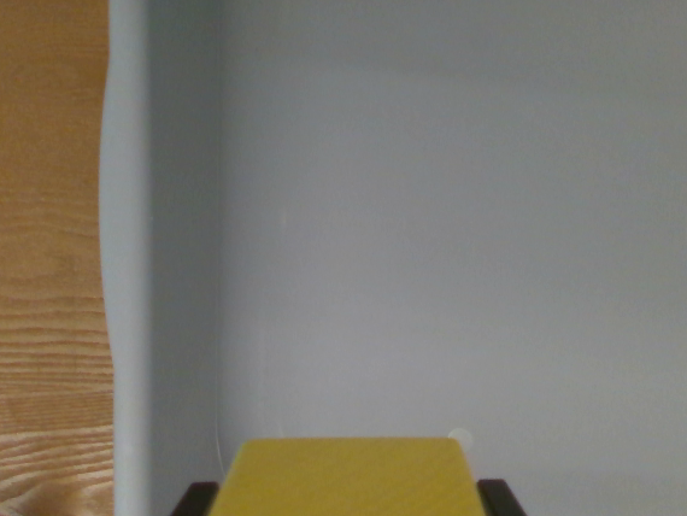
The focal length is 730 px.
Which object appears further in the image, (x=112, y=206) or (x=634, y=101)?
(x=634, y=101)

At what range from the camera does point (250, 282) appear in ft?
1.453

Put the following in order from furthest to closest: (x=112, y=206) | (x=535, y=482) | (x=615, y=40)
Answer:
(x=535, y=482)
(x=615, y=40)
(x=112, y=206)

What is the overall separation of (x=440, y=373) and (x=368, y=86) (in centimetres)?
17.7

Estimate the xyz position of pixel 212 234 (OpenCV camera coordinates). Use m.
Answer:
(-0.076, -0.014, 0.427)

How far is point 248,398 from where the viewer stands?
45.2 centimetres

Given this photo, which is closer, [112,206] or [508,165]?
[112,206]

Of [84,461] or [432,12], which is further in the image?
[84,461]

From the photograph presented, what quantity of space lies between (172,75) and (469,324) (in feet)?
0.730

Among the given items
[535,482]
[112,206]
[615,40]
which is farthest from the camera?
[535,482]

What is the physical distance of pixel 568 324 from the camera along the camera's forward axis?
44.1 cm

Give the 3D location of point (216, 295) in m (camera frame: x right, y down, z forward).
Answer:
(-0.076, 0.023, 0.440)

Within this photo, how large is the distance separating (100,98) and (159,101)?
0.411 ft

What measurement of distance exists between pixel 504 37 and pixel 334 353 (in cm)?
21.0

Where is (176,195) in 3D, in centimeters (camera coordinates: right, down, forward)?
(-8.1, -3.0, 35.9)

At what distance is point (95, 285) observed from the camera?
45.3cm

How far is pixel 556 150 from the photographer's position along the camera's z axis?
16.87 inches

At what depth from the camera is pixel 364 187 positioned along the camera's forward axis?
1.427 ft

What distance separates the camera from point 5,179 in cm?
44.3

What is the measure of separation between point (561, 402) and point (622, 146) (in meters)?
0.156

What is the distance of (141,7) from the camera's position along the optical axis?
0.308m

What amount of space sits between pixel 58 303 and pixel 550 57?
0.327 m

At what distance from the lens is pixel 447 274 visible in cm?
44.0
